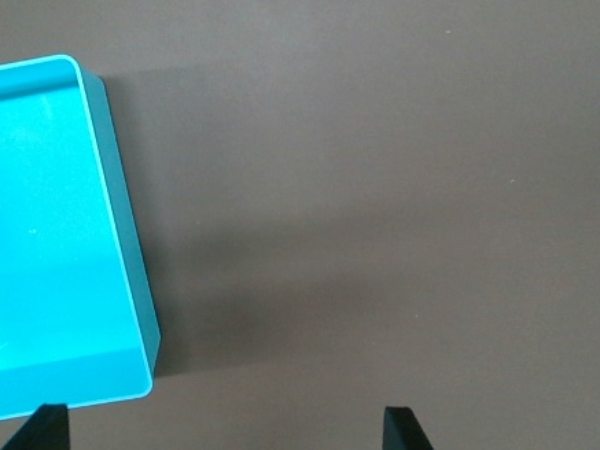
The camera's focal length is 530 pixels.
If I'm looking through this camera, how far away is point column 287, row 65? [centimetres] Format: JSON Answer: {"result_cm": 54.1}
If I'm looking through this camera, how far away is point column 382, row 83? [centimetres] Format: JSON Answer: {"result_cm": 55.3}
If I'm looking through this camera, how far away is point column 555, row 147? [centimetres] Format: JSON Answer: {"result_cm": 58.3}
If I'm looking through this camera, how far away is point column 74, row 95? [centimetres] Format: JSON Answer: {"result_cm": 52.9}
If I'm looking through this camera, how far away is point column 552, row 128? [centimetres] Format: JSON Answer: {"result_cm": 57.9}
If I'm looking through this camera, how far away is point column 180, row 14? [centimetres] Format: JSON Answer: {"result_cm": 52.2}
